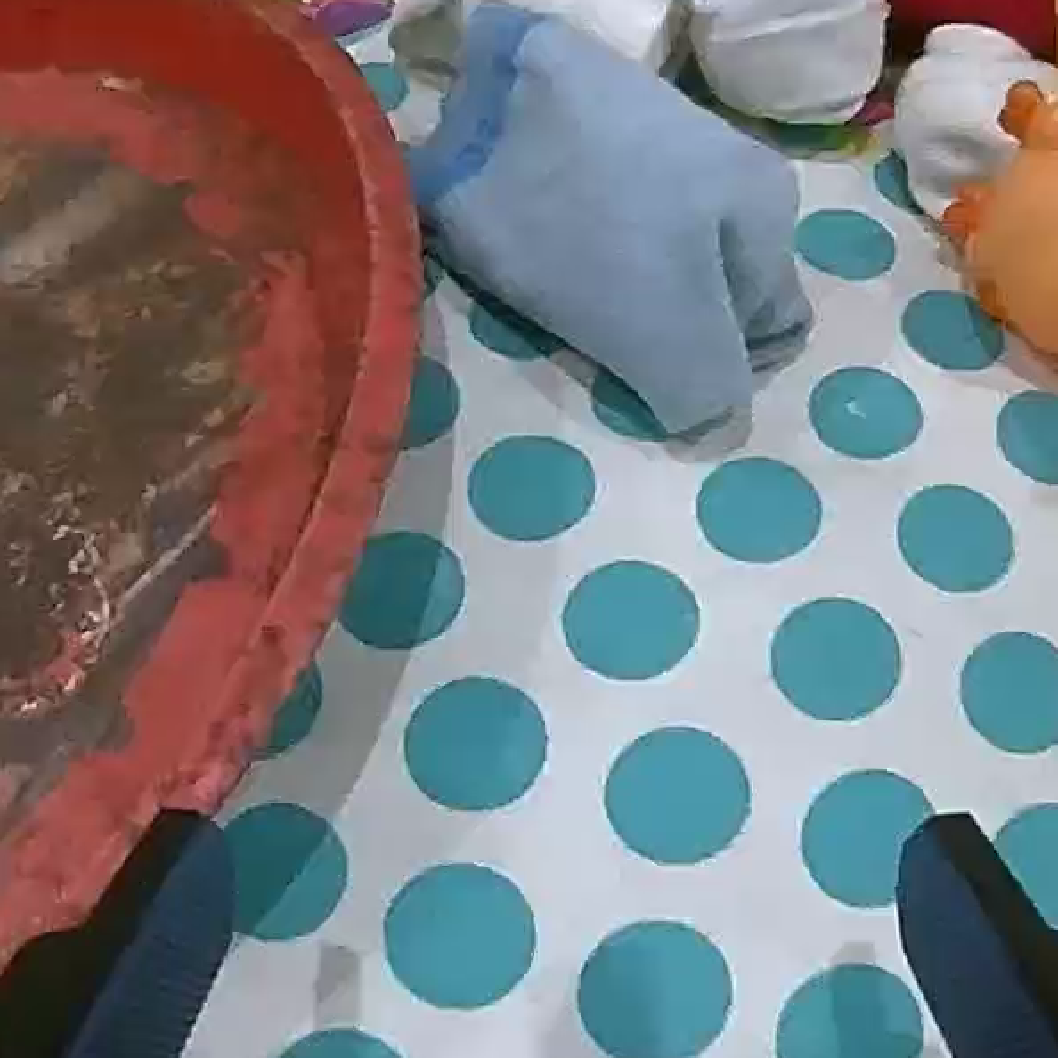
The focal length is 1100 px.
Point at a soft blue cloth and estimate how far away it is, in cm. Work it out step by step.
Position in the image: (576, 189)
Endpoints: (530, 315), (692, 103)
Apparent span = √((692 − 530)² + (315 − 103)²) = 267 px
Physical span ≈ 5.5 cm
Depth = focal length × physical span / apparent span = 1100 × 5.5 / 267 = 22.7 cm
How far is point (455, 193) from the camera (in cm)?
23.2
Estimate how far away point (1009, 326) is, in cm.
23.8
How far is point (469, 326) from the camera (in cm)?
23.8
